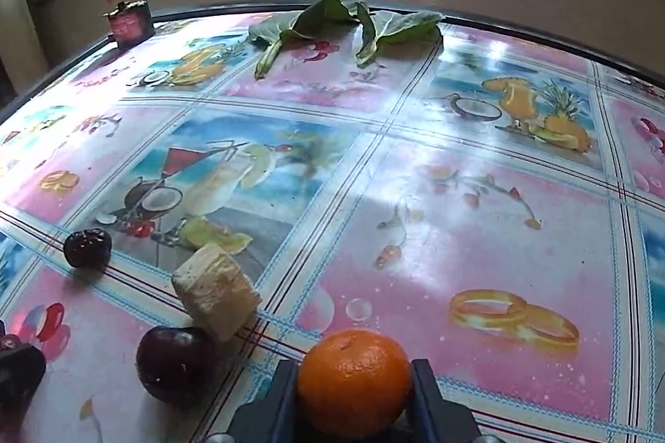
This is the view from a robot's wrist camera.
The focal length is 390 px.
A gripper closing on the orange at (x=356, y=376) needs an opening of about 3.3 cm.
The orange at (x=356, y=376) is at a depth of 10.3 cm.
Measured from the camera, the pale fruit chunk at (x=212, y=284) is 11.9 cm away.
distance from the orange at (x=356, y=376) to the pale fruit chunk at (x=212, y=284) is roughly 5.4 cm
